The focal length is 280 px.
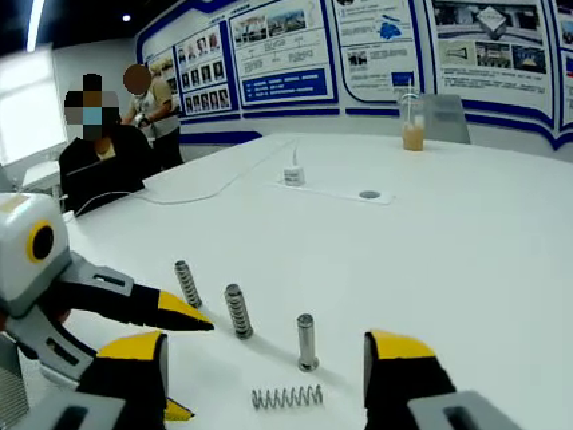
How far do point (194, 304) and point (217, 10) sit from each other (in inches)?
131.22

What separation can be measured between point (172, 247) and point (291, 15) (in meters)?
2.499

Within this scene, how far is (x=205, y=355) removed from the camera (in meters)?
0.226

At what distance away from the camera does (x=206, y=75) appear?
305.3 cm

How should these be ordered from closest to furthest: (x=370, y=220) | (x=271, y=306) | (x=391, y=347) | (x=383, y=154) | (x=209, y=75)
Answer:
(x=391, y=347), (x=271, y=306), (x=370, y=220), (x=383, y=154), (x=209, y=75)

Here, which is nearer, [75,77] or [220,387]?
[220,387]

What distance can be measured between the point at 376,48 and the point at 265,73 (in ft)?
3.873

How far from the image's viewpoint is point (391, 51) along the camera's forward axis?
1772 millimetres

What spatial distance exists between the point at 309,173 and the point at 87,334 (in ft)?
1.872

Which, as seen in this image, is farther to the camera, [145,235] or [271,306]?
[145,235]

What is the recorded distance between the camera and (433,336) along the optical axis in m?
0.214

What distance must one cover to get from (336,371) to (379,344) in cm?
14.9

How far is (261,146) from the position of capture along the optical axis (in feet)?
3.444

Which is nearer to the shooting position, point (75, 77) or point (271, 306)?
point (271, 306)

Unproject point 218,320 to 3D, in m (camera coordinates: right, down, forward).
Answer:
(-0.068, 0.109, 0.269)

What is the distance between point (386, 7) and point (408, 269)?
84.93 inches

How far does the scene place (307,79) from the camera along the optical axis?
2.332 m

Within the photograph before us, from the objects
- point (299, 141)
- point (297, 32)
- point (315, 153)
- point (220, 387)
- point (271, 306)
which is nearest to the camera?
point (220, 387)

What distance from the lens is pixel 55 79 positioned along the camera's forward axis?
2.941 metres

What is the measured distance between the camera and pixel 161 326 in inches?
7.42

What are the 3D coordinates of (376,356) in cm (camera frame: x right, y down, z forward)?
(2.8, 4.4, 7.6)

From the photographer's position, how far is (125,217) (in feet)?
1.816

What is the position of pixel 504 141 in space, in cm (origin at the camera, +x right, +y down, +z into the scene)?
(159.6, -50.5, 154.6)
